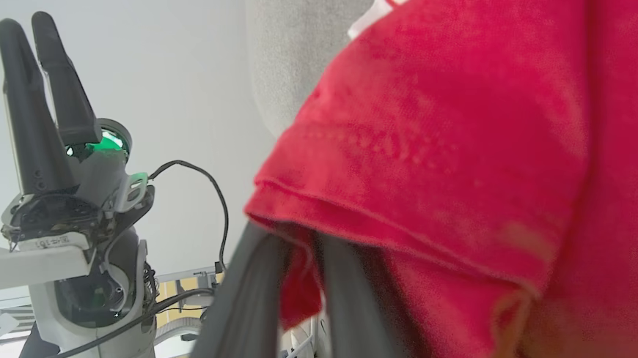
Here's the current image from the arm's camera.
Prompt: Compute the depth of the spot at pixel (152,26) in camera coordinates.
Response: 53.4cm

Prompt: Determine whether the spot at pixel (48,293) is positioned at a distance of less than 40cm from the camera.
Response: yes

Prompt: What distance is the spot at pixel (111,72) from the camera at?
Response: 55.1cm

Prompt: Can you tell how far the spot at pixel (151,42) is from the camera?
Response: 54.5cm

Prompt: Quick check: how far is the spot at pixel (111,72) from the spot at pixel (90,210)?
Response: 47.4cm

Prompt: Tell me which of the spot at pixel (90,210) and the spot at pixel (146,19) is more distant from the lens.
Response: the spot at pixel (146,19)

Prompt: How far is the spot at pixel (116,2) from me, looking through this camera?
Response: 50.5cm

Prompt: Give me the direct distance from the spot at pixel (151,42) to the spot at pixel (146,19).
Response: 3.7cm

